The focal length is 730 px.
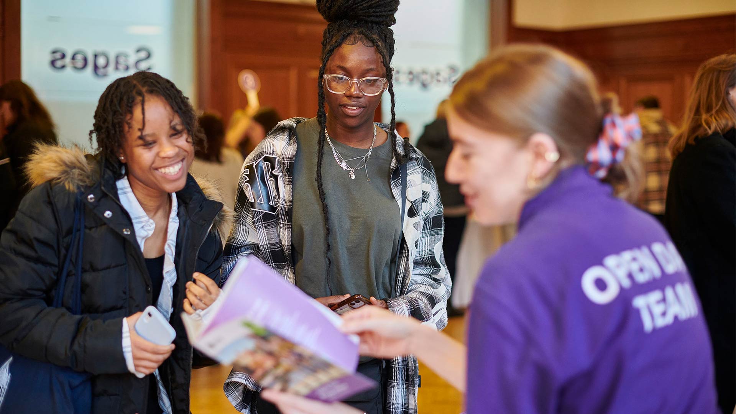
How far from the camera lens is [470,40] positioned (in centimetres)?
834

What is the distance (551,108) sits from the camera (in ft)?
3.75

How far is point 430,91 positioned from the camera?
8016 millimetres

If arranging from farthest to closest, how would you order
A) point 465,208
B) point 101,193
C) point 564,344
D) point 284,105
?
point 284,105 → point 465,208 → point 101,193 → point 564,344

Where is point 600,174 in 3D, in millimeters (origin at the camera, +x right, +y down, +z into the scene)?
(386, -55, 1211)

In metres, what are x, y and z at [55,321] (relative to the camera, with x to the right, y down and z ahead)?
(-0.72, 0.26, 1.68)

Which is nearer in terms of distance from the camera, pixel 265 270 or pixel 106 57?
pixel 265 270

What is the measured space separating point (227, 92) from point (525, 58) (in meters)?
5.88

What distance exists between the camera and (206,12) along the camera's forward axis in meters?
6.52

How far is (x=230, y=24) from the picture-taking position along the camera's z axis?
6.80 metres

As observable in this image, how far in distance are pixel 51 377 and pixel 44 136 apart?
253 centimetres

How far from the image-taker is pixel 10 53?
5348 mm

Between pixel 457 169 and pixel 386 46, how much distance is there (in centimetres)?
103

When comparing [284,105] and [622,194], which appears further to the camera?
[284,105]

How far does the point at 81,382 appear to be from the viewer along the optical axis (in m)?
1.77

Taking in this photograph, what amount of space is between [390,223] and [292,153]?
359 millimetres

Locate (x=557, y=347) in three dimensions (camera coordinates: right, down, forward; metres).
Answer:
(0.27, 0.20, 1.04)

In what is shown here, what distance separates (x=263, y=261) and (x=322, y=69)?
1.96 ft

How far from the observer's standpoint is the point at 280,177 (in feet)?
6.97

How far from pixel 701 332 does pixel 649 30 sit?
812 centimetres

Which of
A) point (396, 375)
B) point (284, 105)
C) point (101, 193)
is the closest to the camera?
point (101, 193)

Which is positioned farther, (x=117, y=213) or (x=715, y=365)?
(x=715, y=365)

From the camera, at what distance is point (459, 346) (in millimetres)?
1418
